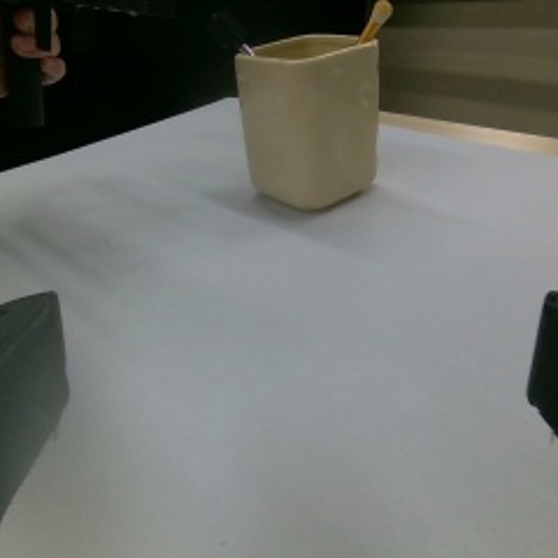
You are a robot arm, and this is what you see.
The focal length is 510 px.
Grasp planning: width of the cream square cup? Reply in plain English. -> Looks like 98 millimetres.
